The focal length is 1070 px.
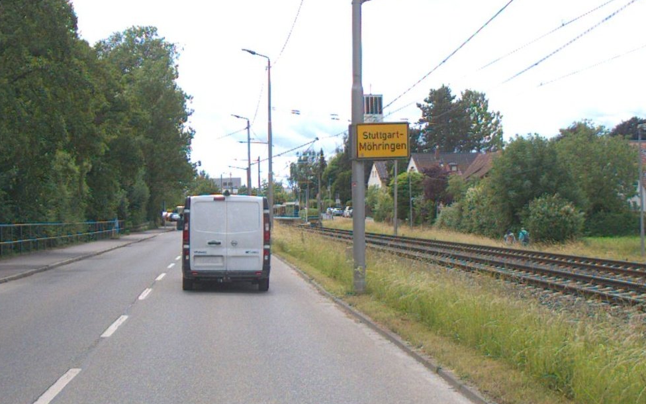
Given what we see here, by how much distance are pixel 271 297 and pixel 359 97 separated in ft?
13.1

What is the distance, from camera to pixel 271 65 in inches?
2058

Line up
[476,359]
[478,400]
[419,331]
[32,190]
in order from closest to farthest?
[478,400], [476,359], [419,331], [32,190]

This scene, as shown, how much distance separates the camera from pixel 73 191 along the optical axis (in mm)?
55132

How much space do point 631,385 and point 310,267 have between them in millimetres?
22754

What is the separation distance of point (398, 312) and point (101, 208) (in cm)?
6026

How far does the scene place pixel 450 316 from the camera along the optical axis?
42.9 ft

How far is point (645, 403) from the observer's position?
288 inches

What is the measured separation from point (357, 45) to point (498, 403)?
12.1 m

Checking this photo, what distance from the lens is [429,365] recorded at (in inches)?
440

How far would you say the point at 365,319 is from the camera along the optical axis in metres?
16.4

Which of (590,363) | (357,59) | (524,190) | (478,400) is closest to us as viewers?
(590,363)

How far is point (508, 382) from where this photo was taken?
9.23 meters

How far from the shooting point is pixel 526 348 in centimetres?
998

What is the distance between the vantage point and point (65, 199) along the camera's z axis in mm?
53123

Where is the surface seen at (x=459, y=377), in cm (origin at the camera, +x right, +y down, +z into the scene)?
(128, 158, 1018)

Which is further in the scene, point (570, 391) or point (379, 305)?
point (379, 305)

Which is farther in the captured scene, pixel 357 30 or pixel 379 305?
pixel 357 30

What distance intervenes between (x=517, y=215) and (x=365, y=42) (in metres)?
57.9

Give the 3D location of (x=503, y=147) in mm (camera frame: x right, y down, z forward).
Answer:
(12667, -3640, 76409)

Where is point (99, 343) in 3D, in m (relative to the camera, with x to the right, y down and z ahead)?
(-2.77, 1.67, 13.09)

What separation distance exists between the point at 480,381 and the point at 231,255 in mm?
12000

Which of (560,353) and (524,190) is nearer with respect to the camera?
(560,353)
